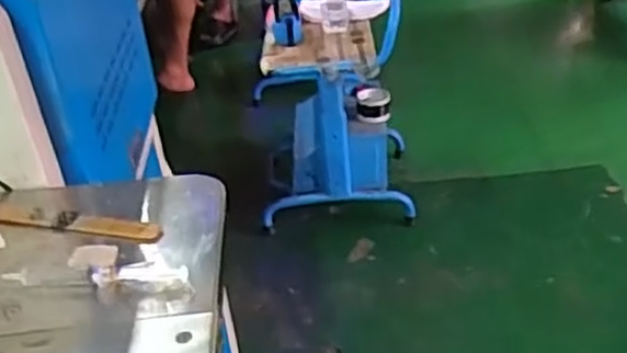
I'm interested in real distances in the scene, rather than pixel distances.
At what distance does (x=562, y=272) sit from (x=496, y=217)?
40.5 cm

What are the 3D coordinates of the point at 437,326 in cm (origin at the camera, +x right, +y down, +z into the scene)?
(27.1, 32.5, 159.6)

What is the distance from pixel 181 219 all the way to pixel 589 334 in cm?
105.1

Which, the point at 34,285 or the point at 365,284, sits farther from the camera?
the point at 365,284

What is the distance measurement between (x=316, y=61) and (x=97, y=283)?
113.9 centimetres

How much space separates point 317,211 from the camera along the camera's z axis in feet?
6.59

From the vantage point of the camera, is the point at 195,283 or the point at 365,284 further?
the point at 365,284

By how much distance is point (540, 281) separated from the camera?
1.62 metres

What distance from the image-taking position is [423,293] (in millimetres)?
1693

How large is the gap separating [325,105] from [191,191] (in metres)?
0.98

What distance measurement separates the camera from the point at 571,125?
230.5cm

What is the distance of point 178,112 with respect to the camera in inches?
95.90

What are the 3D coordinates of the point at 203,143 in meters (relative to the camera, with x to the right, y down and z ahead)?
(-0.343, -0.100, 2.453)

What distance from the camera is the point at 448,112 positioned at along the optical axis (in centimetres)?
242.3

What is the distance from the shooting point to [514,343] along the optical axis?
151.5 centimetres

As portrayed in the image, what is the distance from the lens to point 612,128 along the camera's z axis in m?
2.26

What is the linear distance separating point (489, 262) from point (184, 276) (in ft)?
3.80

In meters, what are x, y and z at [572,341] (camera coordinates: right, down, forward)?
(0.535, 0.340, 1.494)

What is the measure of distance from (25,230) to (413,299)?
3.493ft

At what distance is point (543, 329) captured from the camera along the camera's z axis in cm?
152.0
